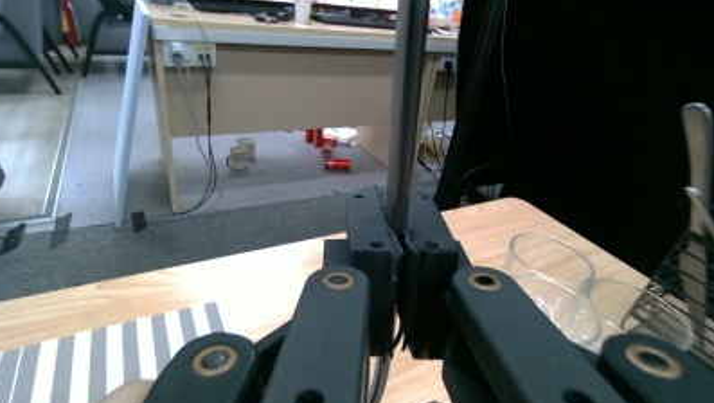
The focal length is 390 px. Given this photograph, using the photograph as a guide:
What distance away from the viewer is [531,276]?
1.089 ft

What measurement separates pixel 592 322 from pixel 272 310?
0.266 metres

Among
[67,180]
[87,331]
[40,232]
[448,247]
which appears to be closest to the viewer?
[448,247]

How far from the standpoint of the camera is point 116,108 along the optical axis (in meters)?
2.483

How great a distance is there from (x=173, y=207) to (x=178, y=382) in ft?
5.544

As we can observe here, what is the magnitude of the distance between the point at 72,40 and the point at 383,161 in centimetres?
303.9

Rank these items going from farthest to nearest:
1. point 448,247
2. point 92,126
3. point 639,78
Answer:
point 92,126 → point 639,78 → point 448,247

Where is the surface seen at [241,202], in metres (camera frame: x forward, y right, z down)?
(1.730, -0.511, 0.004)

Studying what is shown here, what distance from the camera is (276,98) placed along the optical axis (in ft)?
5.083

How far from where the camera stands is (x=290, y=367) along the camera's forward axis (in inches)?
2.06

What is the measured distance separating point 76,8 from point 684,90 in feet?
12.122

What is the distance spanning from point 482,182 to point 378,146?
79.3cm

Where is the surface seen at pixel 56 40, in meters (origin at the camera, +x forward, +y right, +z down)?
(2.926, -2.302, -1.235)

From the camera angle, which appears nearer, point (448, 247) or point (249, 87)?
point (448, 247)

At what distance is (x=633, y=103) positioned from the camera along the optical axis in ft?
3.698

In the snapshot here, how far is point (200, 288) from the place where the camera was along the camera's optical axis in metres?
0.380

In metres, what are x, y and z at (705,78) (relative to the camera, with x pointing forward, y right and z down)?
(0.971, 0.867, -0.306)

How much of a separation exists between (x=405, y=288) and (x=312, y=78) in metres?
1.594

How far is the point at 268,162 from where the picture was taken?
210.7 cm

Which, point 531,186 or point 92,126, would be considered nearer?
point 531,186

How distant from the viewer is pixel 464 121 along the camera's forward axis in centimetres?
153.5

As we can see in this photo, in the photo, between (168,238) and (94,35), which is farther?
(94,35)

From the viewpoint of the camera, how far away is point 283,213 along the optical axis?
5.569 feet
